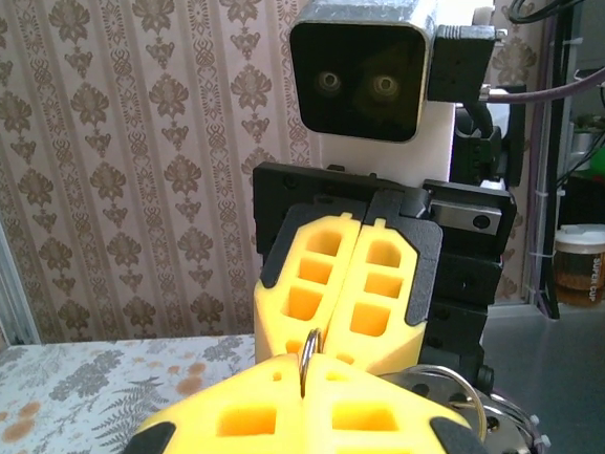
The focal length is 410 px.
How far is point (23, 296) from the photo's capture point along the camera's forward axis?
815 mm

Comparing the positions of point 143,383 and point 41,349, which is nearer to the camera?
point 143,383

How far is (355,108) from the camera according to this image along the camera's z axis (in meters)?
0.14

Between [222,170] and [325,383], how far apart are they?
0.67m

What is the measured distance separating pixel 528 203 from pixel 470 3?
2.249ft

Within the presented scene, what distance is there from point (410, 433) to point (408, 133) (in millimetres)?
103

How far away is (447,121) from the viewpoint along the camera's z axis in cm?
14.3

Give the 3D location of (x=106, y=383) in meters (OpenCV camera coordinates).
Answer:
(-0.316, 0.252, 0.649)

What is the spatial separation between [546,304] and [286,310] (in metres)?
0.75

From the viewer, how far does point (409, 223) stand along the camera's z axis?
0.14 meters

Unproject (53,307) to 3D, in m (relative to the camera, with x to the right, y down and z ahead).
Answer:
(-0.514, 0.167, 0.828)

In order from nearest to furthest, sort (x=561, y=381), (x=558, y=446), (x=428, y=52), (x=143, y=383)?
(x=428, y=52) < (x=558, y=446) < (x=561, y=381) < (x=143, y=383)

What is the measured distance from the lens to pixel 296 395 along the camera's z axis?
0.234 ft

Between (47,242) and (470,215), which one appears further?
(47,242)

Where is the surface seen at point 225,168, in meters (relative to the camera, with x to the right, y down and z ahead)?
(-0.135, -0.103, 0.718)

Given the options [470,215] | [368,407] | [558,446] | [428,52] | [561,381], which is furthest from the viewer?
[561,381]

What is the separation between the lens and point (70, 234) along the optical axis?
2.528 ft

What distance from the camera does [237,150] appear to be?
70.7 cm

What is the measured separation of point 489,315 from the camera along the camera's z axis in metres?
0.74

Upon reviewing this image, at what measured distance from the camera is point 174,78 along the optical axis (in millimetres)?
671

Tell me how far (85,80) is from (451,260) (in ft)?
2.35

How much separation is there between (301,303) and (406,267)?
3.4 centimetres

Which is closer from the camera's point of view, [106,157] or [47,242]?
[106,157]
